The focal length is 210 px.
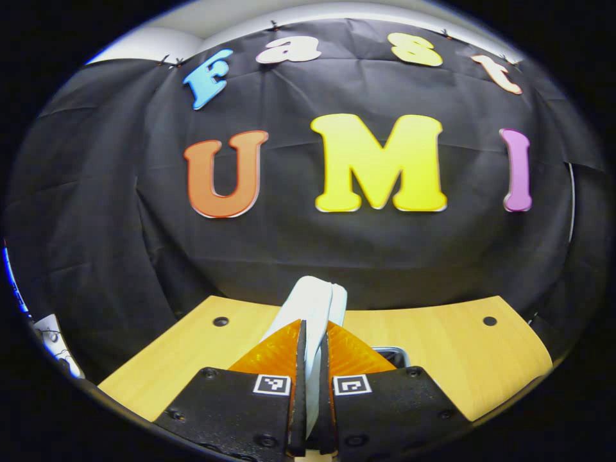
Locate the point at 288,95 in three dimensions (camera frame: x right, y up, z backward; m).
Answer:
(-0.063, 0.447, -0.464)

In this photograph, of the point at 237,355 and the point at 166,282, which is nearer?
the point at 237,355

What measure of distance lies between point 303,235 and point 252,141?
0.333m

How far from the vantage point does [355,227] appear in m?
0.488

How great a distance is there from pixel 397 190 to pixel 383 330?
0.408m

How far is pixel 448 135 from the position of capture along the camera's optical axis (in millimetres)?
389

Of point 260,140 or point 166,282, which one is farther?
point 166,282

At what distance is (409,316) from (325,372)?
1.779ft

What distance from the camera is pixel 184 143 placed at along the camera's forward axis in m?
0.552

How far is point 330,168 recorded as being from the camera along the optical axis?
1.555 ft

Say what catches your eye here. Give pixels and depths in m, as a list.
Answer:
- wooden table (440,346): 0.335 m

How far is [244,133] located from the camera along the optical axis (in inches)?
20.07

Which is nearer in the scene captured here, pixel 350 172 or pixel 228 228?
pixel 350 172

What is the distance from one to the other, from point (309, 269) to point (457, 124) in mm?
637

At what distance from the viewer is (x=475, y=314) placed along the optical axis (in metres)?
0.402

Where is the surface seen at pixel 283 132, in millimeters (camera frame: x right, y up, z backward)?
(-68, 301, -487)

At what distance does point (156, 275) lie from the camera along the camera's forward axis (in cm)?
60.2

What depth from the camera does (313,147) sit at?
47.7 cm
